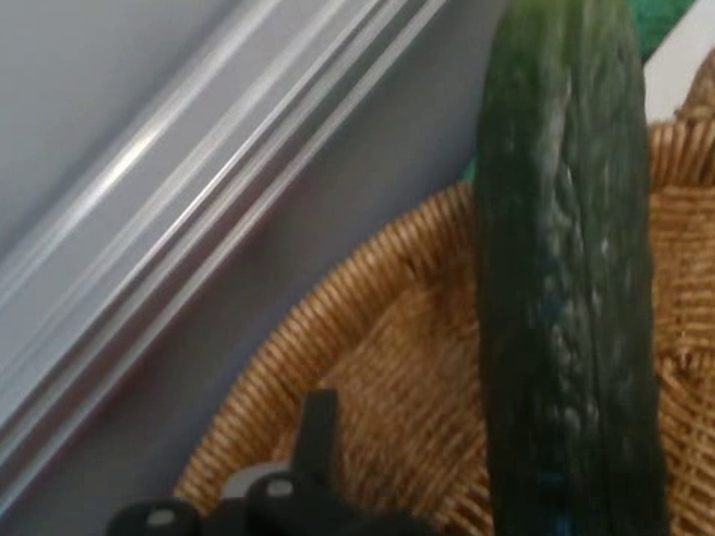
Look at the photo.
- What's the depth of the cucumber @ <568, 274> in this frame? Roughly is fine. Use a full sentence.
- The estimated depth of the cucumber @ <568, 274> from the camera is 18 centimeters.
- Determine the distance from the spot at <214, 212> to the spot at <105, 252>. Roughly is fine. Use a full sentence.
- The real-world distance between the spot at <214, 212> and the spot at <105, 252> is approximately 5 centimeters.
- What distance separates the spot at <484, 287> from the spot at <202, 50>? Roughly is fine. Use a full sentence.
- A straight line from the spot at <484, 287> to the spot at <202, 50> would be 30 centimeters long.
